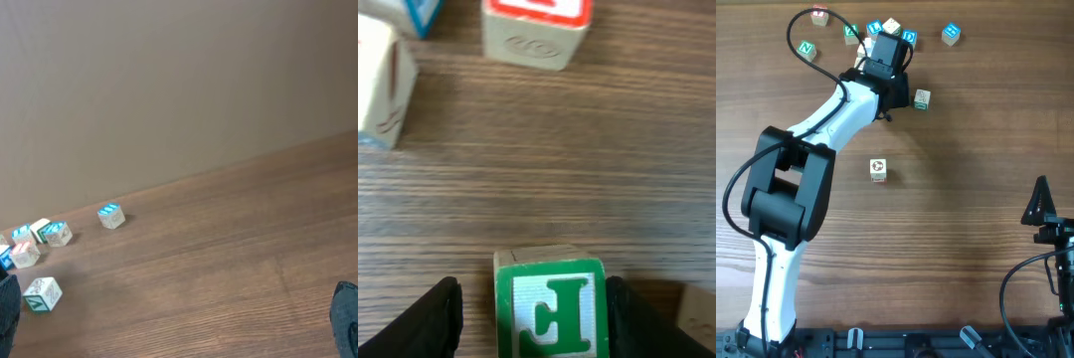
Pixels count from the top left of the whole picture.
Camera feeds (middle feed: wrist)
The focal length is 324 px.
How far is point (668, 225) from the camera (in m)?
0.125
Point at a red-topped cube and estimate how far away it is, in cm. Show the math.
Pixel: (535, 29)
Endpoints: (482, 35), (584, 35)
Span in pixels = 584 - 482 = 102 px
Real span ≈ 3.3 cm
Distance = focal length · real span / span in pixels = 324 · 3.3 / 102 = 10.5 cm
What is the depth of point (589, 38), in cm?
12.6
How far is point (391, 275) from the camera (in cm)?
11.0
